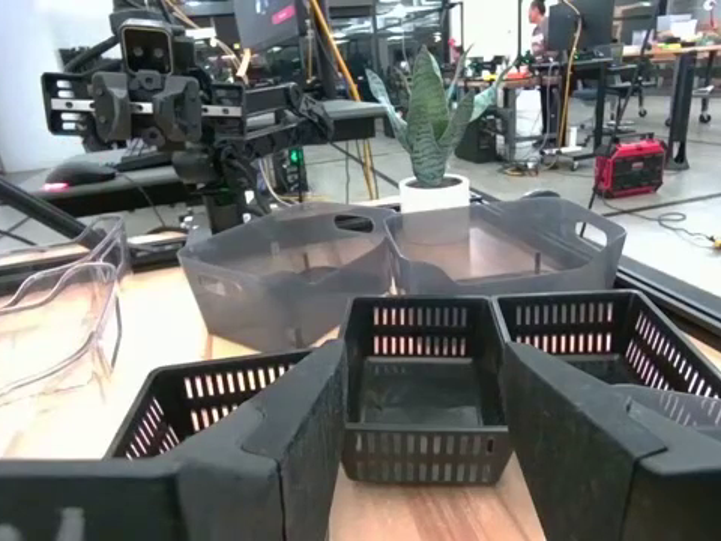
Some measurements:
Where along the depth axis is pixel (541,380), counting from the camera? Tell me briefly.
Around 84 mm.
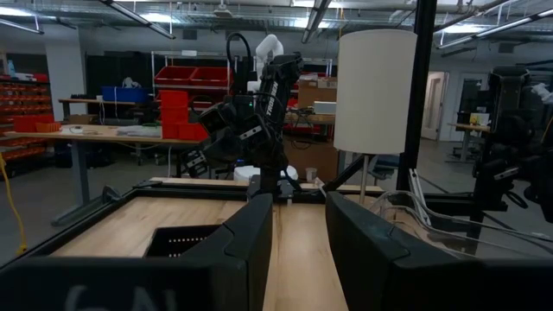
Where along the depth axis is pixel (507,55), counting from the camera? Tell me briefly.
Around 4848 mm.
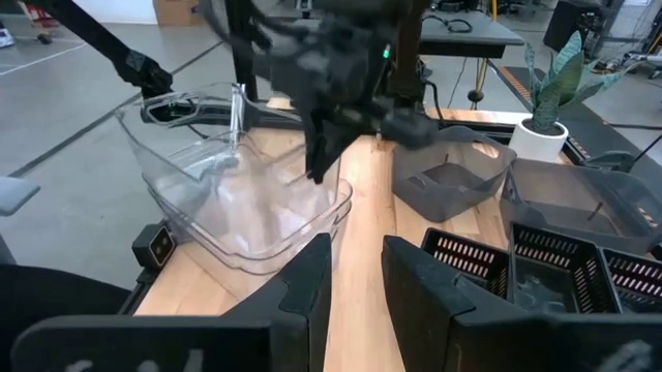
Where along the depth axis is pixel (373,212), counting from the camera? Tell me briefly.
Around 579 mm.
